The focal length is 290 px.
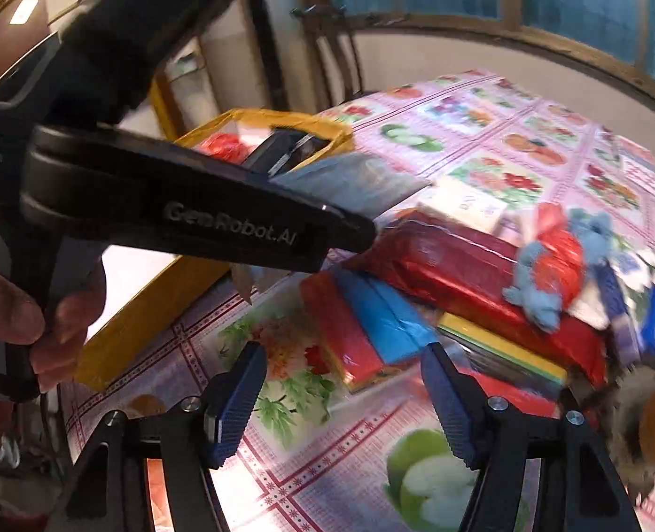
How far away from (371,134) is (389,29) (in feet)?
4.828

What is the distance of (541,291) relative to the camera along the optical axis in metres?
0.103

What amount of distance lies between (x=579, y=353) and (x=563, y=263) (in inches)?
2.00

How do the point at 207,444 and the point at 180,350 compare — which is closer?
the point at 207,444

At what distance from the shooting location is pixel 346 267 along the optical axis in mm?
171

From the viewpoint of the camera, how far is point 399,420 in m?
0.130

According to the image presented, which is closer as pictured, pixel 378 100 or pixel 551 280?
pixel 551 280

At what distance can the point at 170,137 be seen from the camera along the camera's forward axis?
1.650 metres

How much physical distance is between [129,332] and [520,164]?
402mm

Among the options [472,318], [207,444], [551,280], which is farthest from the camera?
[472,318]

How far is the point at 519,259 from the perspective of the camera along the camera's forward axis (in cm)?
12.3

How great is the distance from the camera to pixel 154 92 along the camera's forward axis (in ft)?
4.547

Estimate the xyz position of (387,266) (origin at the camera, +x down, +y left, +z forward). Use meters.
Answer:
(0.001, -0.036, 0.169)

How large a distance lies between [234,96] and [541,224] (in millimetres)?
2242

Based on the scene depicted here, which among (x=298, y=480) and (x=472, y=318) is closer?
(x=298, y=480)

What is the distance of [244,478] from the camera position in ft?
0.383

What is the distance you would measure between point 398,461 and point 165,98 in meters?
2.108

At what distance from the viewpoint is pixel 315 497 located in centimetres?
10.8

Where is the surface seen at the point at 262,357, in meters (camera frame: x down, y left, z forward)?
(0.038, 0.027, 0.113)

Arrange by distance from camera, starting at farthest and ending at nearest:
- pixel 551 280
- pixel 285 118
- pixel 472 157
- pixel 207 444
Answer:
1. pixel 285 118
2. pixel 472 157
3. pixel 551 280
4. pixel 207 444

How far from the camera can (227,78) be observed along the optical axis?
168.6 cm

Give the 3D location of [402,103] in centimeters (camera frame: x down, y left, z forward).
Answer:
(-25.0, -11.1, 38.2)

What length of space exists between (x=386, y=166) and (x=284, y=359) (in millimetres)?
124
